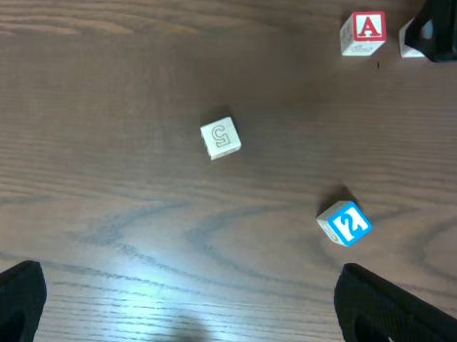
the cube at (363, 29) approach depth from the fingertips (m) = 0.250
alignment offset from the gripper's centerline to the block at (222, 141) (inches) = 1.3 to the right; 1.4 down
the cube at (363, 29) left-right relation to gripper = right
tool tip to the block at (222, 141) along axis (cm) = 20.2
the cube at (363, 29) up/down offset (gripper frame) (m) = 0.058 up
